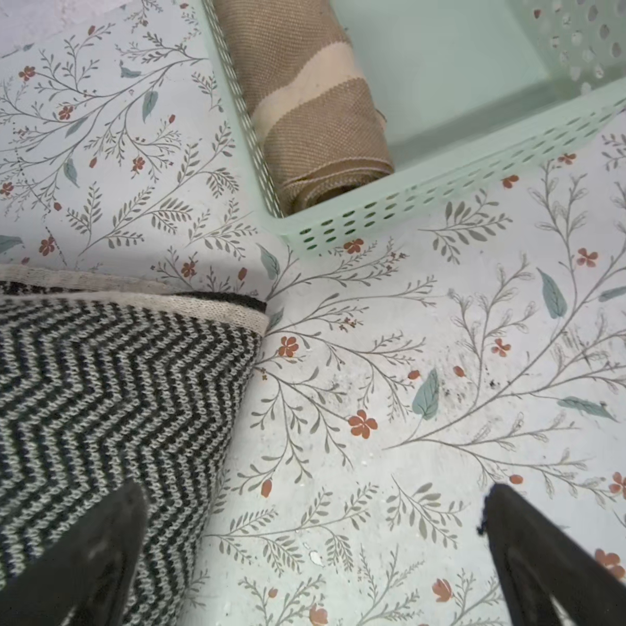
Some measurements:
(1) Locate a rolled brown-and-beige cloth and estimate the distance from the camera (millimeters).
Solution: [308, 109], 228 mm
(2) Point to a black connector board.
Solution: I'd need a view that shows the black connector board, and this one doesn't.
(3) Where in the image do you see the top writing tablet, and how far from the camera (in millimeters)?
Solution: I can't see the top writing tablet here.
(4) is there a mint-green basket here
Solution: Yes
